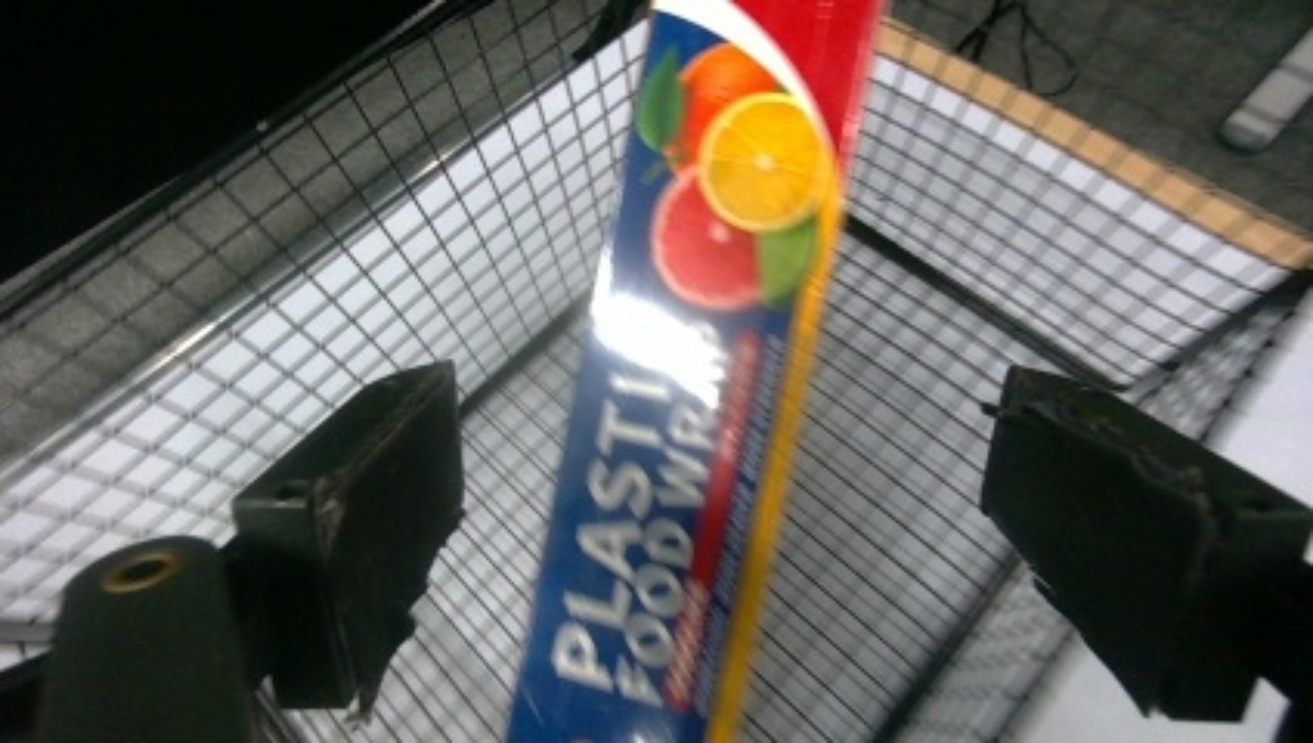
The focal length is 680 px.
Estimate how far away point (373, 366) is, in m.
0.309
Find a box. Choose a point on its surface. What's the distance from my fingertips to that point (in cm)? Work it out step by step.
Where the fingertips would meet: at (708, 410), depth ≈ 11.2 cm
Box: at (698, 465), depth ≈ 15.1 cm
Forward = object depth − fingertip depth = 15.1 − 11.2 = 3.9 cm
Right of the fingertips ≈ 0.1 cm
Down from the fingertips ≈ 1.5 cm
Total distance = √(forward² + right² + down²) = √(3.9² + 0.1² + 1.5²) = 4.2 cm
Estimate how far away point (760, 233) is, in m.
0.152
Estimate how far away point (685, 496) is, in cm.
15.1
